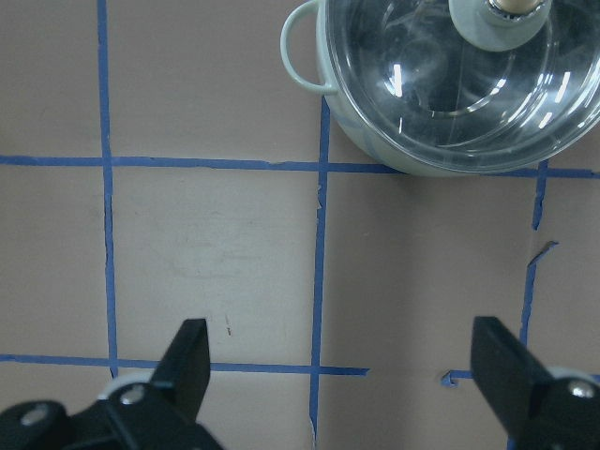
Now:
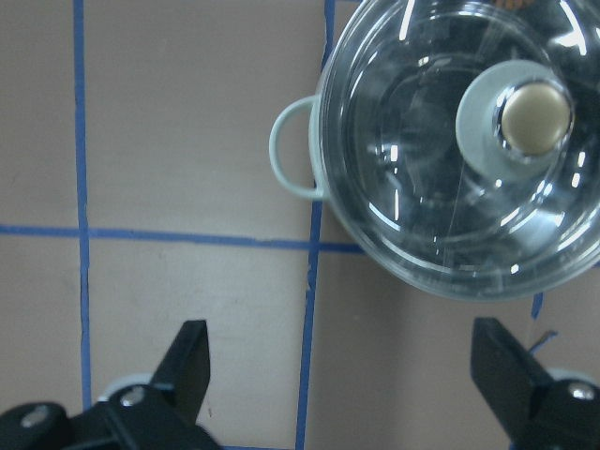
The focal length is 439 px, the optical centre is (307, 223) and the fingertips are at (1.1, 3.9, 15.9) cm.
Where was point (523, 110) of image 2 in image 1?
out of view
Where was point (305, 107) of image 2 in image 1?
[313, 6]
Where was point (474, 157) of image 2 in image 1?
[467, 30]
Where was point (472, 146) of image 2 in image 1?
[465, 20]
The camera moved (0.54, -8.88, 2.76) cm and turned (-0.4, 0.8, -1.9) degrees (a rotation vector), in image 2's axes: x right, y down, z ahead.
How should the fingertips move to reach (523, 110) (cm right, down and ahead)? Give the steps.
Match in image 1: out of view, so can't triangulate
Estimated depth: about 24.1 cm
Right of the camera = (x - centre x) * depth / focal length = (523 - 307) * 24.1 / 439 = 11.9 cm
Down from the camera = (y - centre y) * depth / focal length = (110 - 223) * 24.1 / 439 = -6.2 cm
From the fingertips = (right, down, depth) - fingertips = (11.9, -6.2, 24.1) - (1.1, 3.9, 15.9) = (10.8, -10.1, 8.2) cm
Is that point where the fingertips would close? no
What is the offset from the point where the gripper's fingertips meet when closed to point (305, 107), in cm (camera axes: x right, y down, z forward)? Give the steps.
Match in image 1: (313, 6)
Lens distortion: small
Corrected for the turn = (313, 6) rotated by (0.4, -0.8, 1.9) degrees = (314, 2)
Disparity in y = 2 - 107 = -105 px
Pixels from centre = 2 - 223 = -221 px
Depth = (focal length * move down - pixels from centre * move ahead) / disparity = (439 * (-8.88) - (-221) * 2.76) / (-105) = (-3898.32 - (-609.96)) / (-105) = -3288.36 / (-105) = 31.3 cm
Right of the camera = (x - centre x) * depth / focal length = (305 - 307) * 31.3 / 439 = -0.1 cm
Down from the camera = (y - centre y) * depth / focal length = (107 - 223) * 31.3 / 439 = -8.3 cm
From the fingertips = (right, down, depth) - fingertips = (-0.1, -8.3, 31.3) - (1.1, 3.9, 15.9) = (-1.2, -12.2, 15.4) cm
Is that point where the fingertips would close? no
